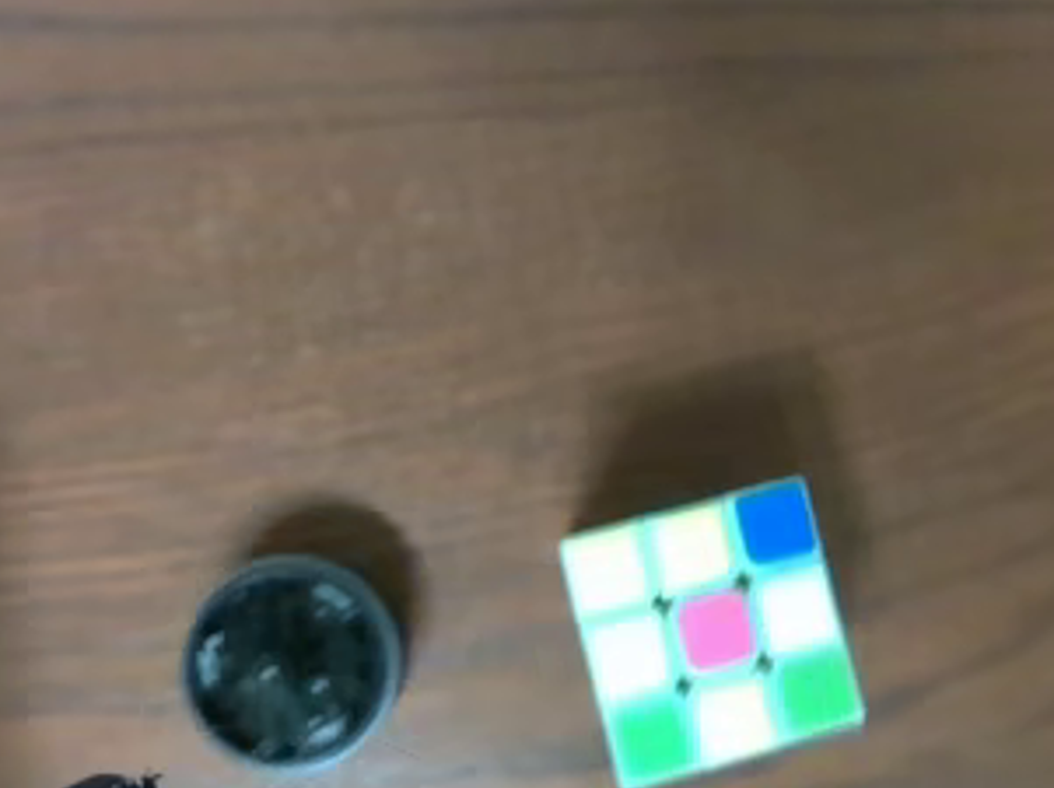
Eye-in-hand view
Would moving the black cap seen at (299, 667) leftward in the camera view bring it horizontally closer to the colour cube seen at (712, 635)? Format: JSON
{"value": "no"}
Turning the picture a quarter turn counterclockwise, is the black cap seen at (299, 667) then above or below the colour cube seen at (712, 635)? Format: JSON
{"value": "below"}
